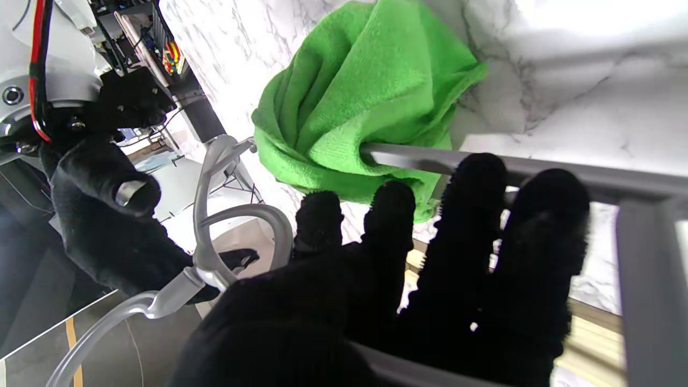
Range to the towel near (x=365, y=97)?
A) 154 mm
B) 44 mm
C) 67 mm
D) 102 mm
A
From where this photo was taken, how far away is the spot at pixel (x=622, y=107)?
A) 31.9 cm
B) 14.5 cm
B
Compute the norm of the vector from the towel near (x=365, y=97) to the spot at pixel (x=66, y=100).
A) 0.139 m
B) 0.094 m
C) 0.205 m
C
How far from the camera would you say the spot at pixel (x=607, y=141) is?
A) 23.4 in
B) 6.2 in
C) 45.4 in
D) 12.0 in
B
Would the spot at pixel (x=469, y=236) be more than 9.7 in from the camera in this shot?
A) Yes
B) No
B
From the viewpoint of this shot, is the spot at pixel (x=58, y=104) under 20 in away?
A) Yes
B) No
A
